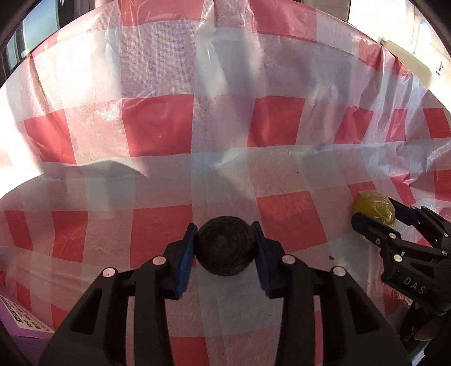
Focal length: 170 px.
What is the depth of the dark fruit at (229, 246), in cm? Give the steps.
Actual span ≈ 3.7 cm
Edge pixels: (194, 246), (256, 246)
Apparent span = 256 - 194 = 62 px
Depth = focal length × actual span / apparent span = 170 × 3.7 / 62 = 10.1 cm
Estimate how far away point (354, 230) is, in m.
0.13
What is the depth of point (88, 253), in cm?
11.7
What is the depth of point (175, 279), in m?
0.07
